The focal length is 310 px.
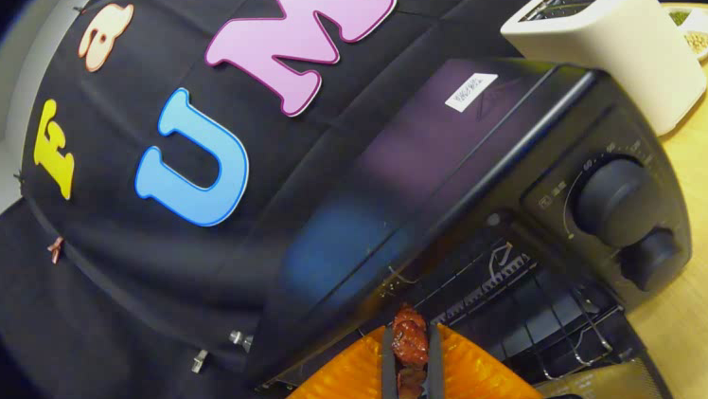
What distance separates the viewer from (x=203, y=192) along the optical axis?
72.6 cm

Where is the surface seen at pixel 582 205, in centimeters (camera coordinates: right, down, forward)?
(8.2, 0.2, 9.0)

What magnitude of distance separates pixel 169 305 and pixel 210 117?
2.270 feet

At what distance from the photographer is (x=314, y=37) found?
571 millimetres

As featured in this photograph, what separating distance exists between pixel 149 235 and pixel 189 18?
682 mm

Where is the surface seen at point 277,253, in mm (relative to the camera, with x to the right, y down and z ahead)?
(-202, 158, 781)

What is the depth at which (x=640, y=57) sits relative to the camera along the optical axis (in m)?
0.138

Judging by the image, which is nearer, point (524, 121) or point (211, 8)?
point (524, 121)

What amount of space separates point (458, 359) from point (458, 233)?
0.056 meters

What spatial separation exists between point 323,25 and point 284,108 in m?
0.224

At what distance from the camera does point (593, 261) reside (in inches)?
4.17

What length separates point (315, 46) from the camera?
580mm

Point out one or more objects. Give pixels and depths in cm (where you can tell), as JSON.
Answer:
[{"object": "white toaster", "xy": [616, 44], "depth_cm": 14.2}, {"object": "wire rack", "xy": [541, 314]}, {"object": "toaster oven", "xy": [475, 180], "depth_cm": 10.0}]

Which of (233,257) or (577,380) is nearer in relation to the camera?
(577,380)

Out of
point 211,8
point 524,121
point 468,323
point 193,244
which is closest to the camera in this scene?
point 524,121

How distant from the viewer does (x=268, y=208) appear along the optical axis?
2.406ft

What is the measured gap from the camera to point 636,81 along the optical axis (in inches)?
6.14

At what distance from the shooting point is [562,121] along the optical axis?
8.0 cm
